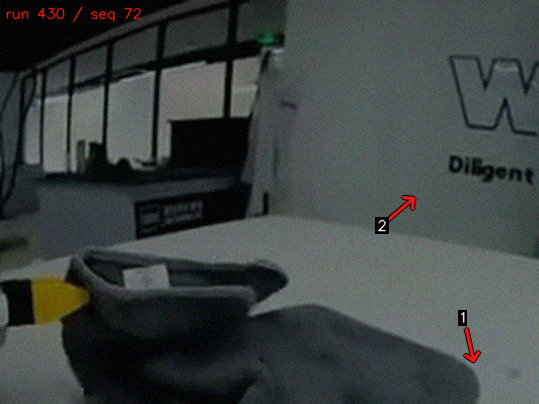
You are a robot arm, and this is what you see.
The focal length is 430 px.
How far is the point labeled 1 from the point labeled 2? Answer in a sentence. The point labeled 2 lies at a distance from the point labeled 1 of about 2.36 meters.
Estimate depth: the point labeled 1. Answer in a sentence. The distance from the camera to the point labeled 1 is 0.36 meters.
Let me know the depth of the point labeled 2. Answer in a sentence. Along the camera's viewing axis, the point labeled 2 is 2.61 meters out.
